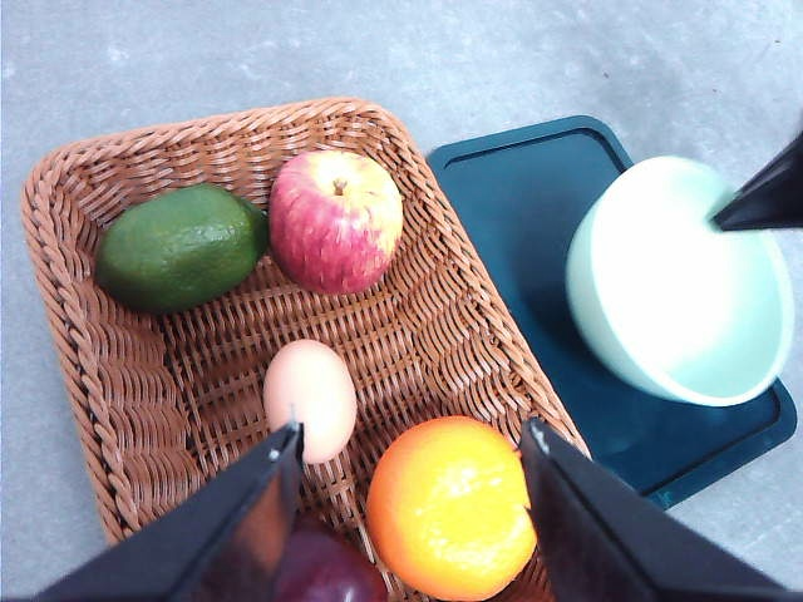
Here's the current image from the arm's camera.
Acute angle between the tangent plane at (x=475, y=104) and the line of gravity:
90 degrees
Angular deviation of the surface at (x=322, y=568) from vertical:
78 degrees
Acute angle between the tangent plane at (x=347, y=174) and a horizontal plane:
14 degrees
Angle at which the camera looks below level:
61 degrees
